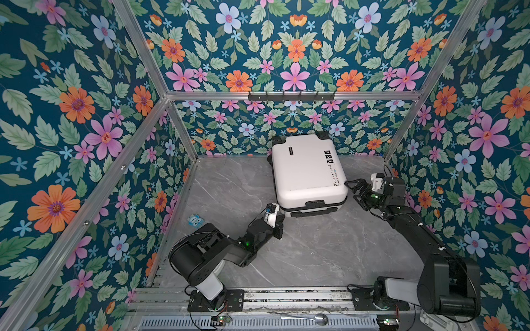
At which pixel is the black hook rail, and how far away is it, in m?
(300, 96), 0.924 m
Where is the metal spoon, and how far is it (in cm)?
(321, 320), 68.7 cm
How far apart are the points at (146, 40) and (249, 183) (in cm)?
73.6
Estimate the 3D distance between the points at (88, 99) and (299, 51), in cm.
72.6
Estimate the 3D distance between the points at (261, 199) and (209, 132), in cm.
48.4
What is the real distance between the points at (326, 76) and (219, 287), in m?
0.915
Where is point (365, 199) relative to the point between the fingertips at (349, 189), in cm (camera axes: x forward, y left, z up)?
-9.6, -2.9, -3.2
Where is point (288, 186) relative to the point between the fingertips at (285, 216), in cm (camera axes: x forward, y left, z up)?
-4.8, -1.1, 13.1
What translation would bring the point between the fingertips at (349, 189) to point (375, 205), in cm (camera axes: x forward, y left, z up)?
-12.7, -5.2, -5.0
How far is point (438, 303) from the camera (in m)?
0.415
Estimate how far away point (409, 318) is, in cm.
70.9
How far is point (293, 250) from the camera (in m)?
0.876
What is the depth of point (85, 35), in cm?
58.4
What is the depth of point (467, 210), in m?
0.746
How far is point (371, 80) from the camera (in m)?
0.903
